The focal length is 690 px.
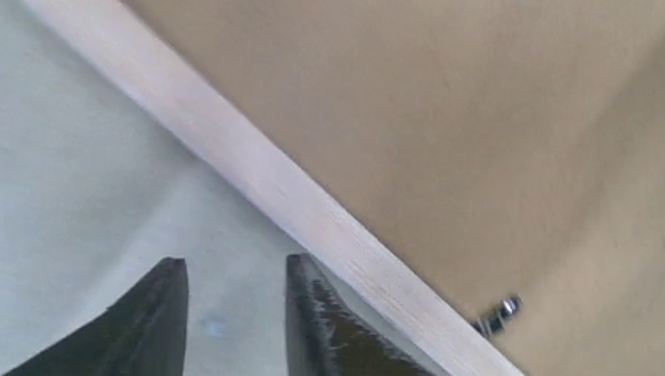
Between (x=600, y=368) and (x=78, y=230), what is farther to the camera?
(x=600, y=368)

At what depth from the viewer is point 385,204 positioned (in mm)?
203

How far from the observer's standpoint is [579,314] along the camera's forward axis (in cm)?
24.8

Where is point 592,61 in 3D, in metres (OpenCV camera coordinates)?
(0.082, -0.040, 0.223)

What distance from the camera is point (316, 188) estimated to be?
19.1 centimetres

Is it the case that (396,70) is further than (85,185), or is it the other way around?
(396,70)

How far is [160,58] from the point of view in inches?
6.45

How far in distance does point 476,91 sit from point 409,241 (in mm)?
49

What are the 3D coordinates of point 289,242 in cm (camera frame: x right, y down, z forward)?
(-1.3, 1.6, 20.1)

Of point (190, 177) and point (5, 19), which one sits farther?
point (190, 177)

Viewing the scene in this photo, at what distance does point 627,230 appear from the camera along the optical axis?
24.8 centimetres

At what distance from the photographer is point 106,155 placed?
6.84 inches

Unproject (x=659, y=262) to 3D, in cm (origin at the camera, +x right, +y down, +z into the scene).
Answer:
(11.7, 2.6, 25.9)

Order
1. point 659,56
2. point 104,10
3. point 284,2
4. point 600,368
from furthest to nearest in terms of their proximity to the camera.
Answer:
point 600,368 > point 659,56 > point 284,2 > point 104,10

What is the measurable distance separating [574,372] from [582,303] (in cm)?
2.6

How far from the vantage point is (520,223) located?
0.226 m

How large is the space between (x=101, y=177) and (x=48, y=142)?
0.016 m

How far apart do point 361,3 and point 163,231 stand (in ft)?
0.268

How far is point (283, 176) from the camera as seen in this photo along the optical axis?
7.32 inches

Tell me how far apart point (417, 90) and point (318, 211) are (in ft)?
0.148

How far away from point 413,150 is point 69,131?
0.316ft

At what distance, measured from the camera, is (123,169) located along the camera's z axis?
0.578 ft

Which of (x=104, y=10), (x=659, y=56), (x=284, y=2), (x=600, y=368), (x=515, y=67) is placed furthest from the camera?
(x=600, y=368)
